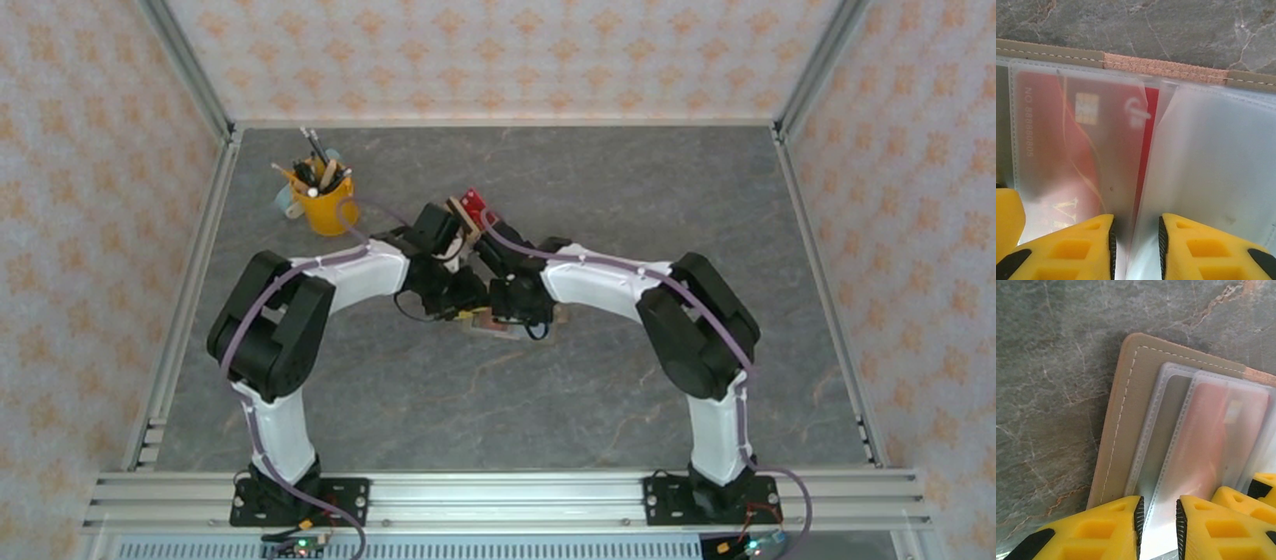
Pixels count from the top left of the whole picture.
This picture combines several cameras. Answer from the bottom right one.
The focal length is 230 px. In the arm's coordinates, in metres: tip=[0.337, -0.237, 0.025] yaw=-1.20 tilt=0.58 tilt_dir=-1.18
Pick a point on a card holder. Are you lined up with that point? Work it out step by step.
Card holder: at (1121, 426)
Where the gripper would land: (1153, 497)
Gap right in the image ≈ -0.009 m
Gap up in the image ≈ 0.036 m
Image right, in the arm's axes = (cos(yaw), sin(yaw)) = (cos(-1.20), sin(-1.20)) = (0.362, -0.932)
Image up, in the arm's axes = (-sin(yaw), cos(yaw)) = (0.932, 0.362)
Move = gap right * image right + gap up * image up = -0.009 * (0.362, -0.932) + 0.036 * (0.932, 0.362) = (0.030, 0.021) m
New position = tip + move = (0.337, -0.237) + (0.030, 0.021) = (0.367, -0.216) m
Distance to move = sqrt(0.030^2 + 0.021^2) = 0.037 m
Lined up (within 0.02 m)? 0.037 >= 0.02, so no
